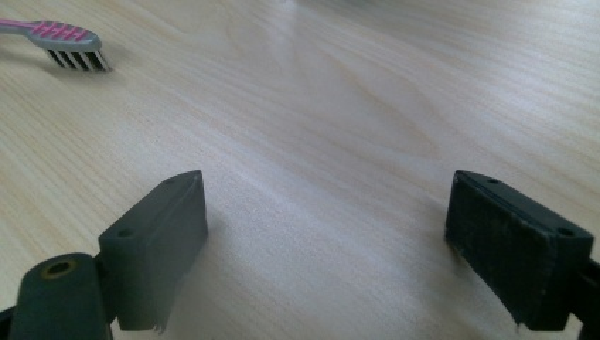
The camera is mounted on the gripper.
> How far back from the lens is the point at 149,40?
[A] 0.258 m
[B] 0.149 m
B
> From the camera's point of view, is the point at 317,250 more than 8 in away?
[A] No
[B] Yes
A
